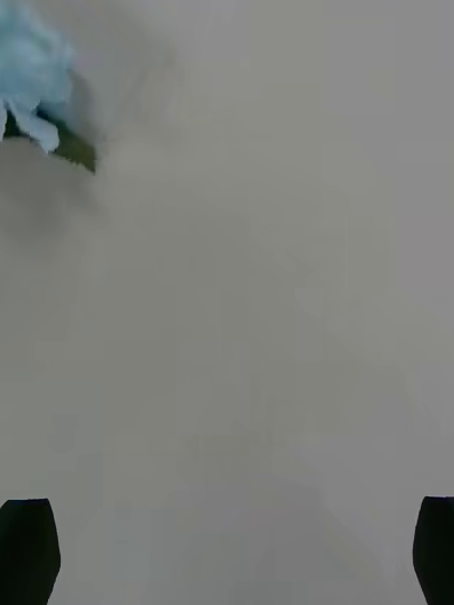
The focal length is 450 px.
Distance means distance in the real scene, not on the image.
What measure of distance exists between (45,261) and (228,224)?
136mm

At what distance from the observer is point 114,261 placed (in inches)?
12.65

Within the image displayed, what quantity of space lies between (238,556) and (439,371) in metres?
0.211

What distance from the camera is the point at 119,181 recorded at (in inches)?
12.23

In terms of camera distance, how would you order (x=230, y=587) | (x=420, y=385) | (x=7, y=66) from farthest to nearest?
1. (x=230, y=587)
2. (x=420, y=385)
3. (x=7, y=66)

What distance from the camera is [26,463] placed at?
0.358 m

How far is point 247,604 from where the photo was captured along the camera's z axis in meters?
0.365

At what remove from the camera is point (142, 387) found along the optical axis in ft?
1.107

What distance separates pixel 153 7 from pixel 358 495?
37.3 centimetres

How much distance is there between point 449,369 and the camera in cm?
31.6

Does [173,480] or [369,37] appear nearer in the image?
[369,37]

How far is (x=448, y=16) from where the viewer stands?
27.4cm

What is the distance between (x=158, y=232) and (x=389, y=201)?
0.520 ft

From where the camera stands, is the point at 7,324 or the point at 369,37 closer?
the point at 369,37

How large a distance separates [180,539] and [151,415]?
106mm

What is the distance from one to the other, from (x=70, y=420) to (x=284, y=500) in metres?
0.175

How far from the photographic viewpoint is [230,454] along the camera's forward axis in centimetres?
34.2

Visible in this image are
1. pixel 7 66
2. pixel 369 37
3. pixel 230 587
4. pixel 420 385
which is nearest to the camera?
pixel 7 66

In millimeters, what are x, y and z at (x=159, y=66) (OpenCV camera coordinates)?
(-45, -158, 294)

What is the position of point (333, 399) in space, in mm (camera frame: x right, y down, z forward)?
(77, 70, 327)

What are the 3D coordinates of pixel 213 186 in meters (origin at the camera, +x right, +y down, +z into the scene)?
(-0.009, -0.079, 0.306)

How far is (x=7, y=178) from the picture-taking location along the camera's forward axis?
1.039ft
